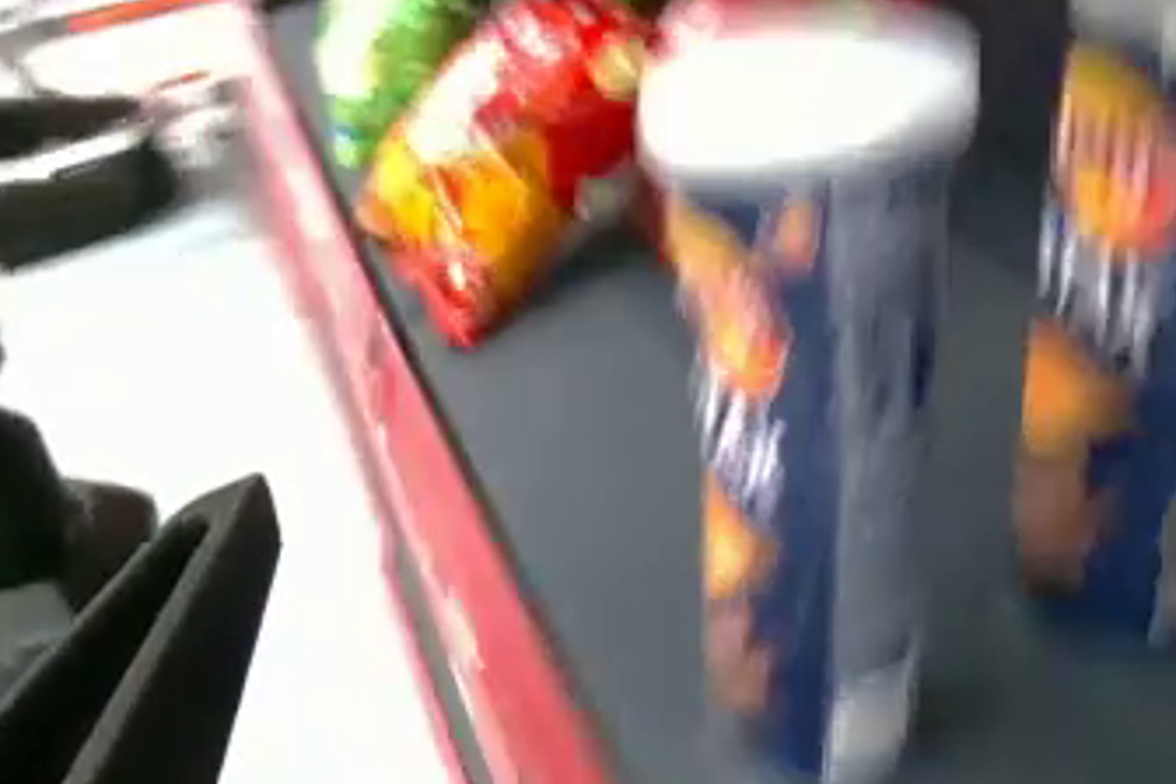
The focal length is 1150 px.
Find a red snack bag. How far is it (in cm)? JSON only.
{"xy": [509, 152], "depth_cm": 59.3}
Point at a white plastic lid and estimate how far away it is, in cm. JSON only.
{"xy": [827, 89], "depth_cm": 25.7}
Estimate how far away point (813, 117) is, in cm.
25.0
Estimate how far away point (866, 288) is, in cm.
26.3
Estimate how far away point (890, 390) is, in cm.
28.4
